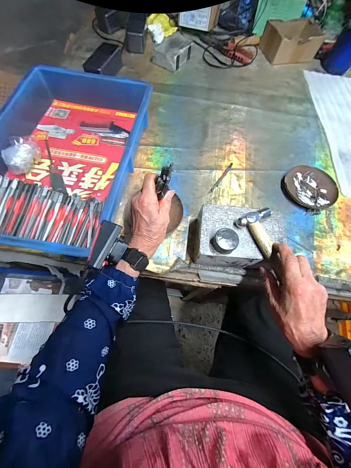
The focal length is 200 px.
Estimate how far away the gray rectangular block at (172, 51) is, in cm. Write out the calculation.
Edges: (182, 34), (161, 67)
Actual size across the view ~ 12.4 cm
Size in the image = sqrt((182 - 161)**2 + (67 - 34)**2) = 39 px
Distance = focal length * actual size / size in the image = 200 * 12.4 / 39 = 63.6 cm
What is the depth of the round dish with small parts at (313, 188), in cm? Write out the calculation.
Edges: (283, 188), (338, 188)
Actual size across the view ~ 12.4 cm
Size in the image = 338 - 283 = 55 px
Distance = focal length * actual size / size in the image = 200 * 12.4 / 55 = 45.1 cm
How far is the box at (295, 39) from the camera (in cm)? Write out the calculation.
Edges: (259, 41), (323, 41)
Actual size across the view ~ 21.4 cm
Size in the image = 323 - 259 = 64 px
Distance = focal length * actual size / size in the image = 200 * 21.4 / 64 = 66.9 cm
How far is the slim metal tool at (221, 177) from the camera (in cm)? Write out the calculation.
Edges: (232, 163), (208, 193)
Actual size across the view ~ 8.8 cm
Size in the image = sqrt((232 - 208)**2 + (193 - 163)**2) = 38 px
Distance = focal length * actual size / size in the image = 200 * 8.8 / 38 = 46.3 cm
